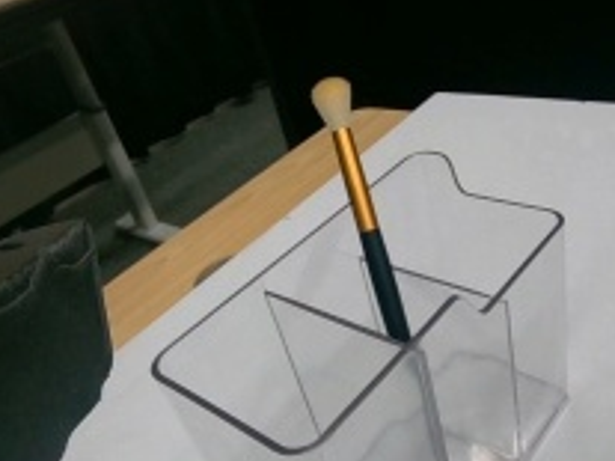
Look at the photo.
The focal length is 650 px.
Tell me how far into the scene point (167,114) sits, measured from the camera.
7.9 ft
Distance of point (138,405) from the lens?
1.1 ft
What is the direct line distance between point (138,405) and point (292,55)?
3.8 ft
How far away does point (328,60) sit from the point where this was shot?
4.5 ft
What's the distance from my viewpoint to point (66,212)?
7.0 ft
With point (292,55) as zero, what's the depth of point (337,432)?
-4.1 ft
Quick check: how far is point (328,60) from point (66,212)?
3.8 ft
